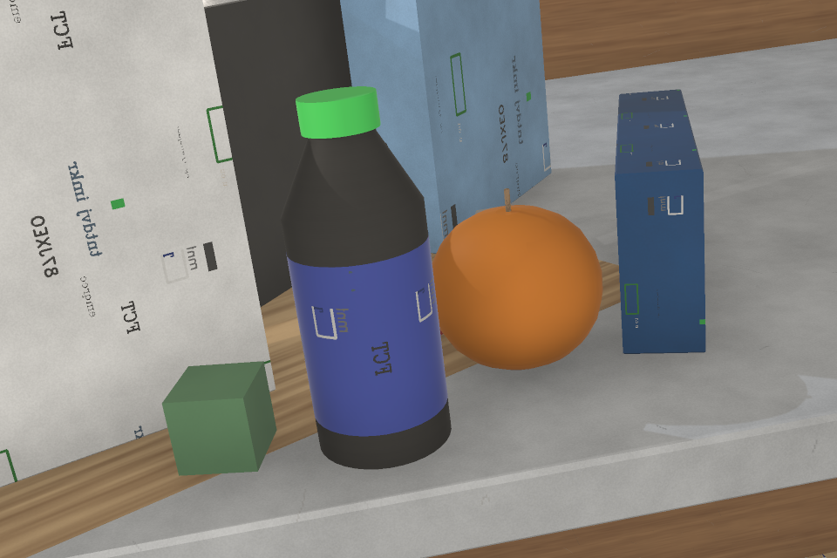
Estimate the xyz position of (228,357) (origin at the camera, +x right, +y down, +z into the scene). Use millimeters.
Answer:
(-86, 36, 434)

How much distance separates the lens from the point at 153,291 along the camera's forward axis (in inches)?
16.08

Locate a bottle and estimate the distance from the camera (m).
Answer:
(364, 289), 0.348 m

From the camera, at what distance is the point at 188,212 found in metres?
0.41

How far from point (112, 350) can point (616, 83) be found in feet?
2.75

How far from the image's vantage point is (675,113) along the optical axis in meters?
0.52

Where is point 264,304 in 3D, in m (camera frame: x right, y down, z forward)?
(-0.091, 0.015, 0.561)

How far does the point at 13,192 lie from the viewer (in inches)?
14.56

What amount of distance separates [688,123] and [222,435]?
0.28 meters

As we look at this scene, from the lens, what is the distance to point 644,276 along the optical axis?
428 mm

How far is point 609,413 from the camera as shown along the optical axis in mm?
395

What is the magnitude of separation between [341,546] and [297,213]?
4.94 inches

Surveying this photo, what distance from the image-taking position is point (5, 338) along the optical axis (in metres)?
0.38

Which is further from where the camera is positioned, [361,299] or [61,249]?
[61,249]

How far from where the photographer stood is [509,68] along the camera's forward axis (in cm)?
67.8

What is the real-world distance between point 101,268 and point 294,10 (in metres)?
0.24

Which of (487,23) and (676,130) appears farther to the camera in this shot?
(487,23)
